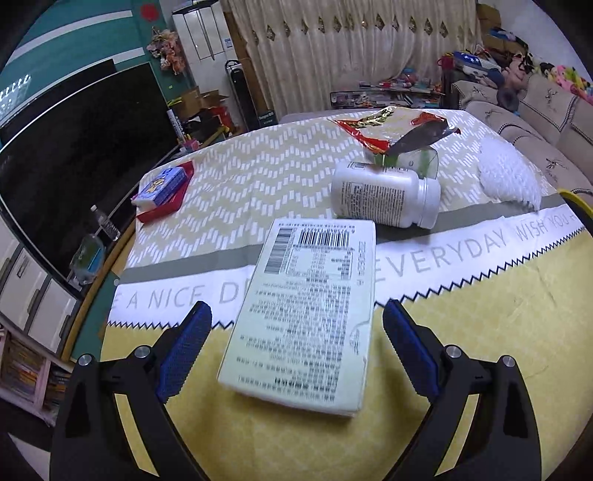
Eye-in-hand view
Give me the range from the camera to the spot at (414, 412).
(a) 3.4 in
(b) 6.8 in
a
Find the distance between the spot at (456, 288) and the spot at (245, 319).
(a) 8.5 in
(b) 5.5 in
b
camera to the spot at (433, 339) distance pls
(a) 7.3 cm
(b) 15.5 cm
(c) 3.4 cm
a
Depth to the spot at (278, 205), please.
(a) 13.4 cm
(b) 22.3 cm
b
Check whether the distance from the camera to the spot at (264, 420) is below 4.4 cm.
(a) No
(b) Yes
a
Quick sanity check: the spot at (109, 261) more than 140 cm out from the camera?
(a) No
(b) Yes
a
